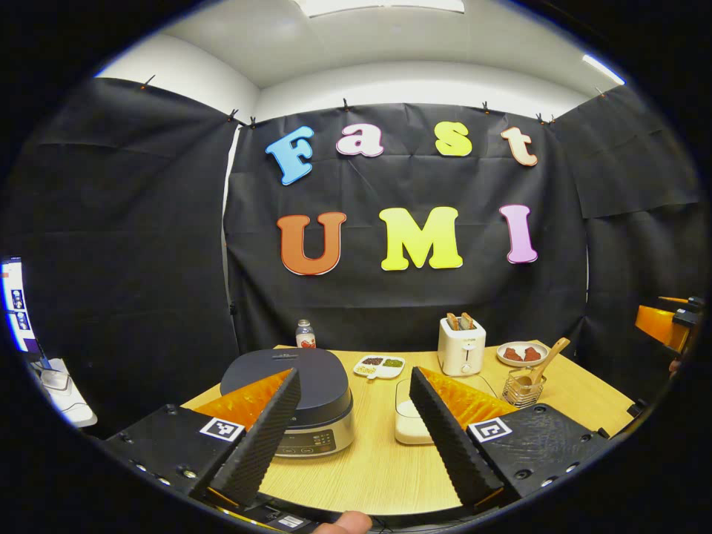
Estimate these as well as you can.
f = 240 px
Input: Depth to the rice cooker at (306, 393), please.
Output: 28.1 cm
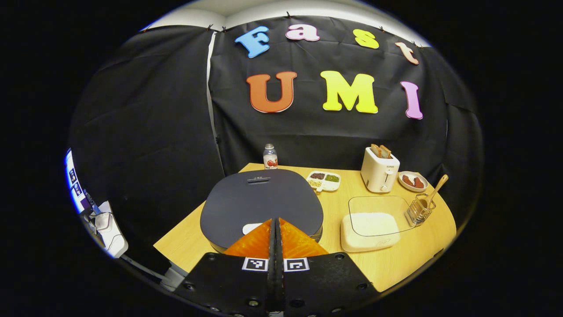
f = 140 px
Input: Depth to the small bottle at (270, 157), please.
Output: 59.6 cm
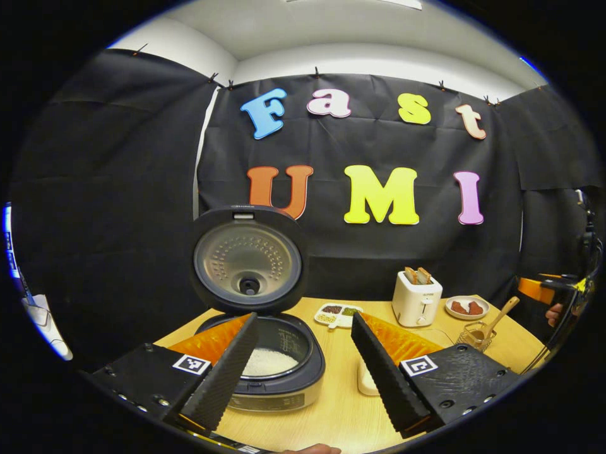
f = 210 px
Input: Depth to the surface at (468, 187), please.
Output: 68.4 cm
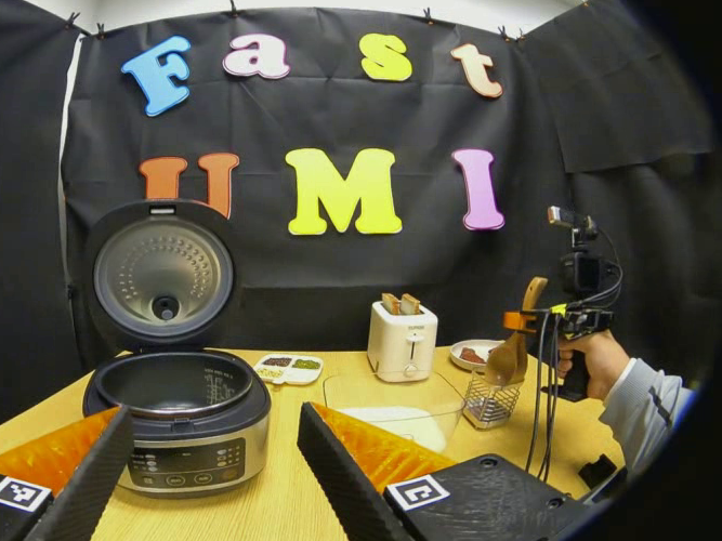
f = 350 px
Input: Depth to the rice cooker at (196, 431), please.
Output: 27.0 cm
